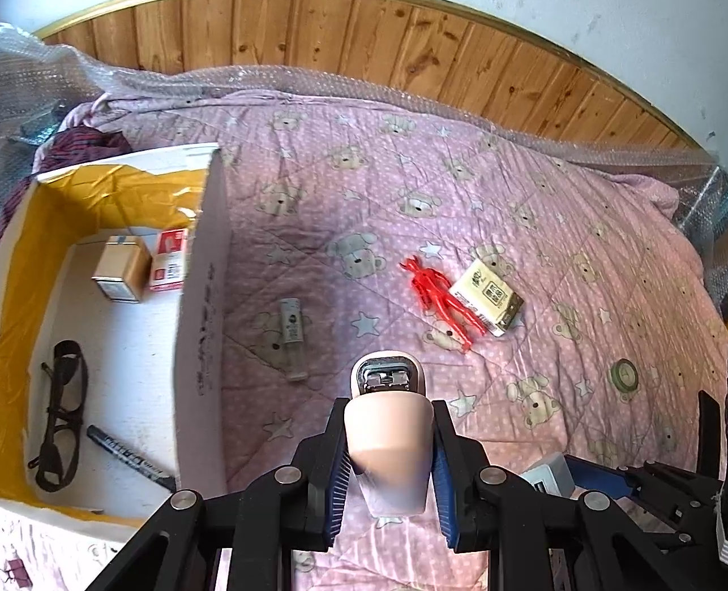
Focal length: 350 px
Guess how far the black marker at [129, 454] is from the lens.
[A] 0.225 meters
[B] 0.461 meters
A
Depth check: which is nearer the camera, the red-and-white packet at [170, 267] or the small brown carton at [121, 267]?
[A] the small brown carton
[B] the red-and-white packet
A
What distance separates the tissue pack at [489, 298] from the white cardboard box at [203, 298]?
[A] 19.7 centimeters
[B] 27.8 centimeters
B
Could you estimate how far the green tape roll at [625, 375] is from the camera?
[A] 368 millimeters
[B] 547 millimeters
A
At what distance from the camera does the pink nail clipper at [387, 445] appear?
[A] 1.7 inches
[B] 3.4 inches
B
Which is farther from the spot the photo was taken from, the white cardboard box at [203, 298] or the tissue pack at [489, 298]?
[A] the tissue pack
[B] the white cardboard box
A
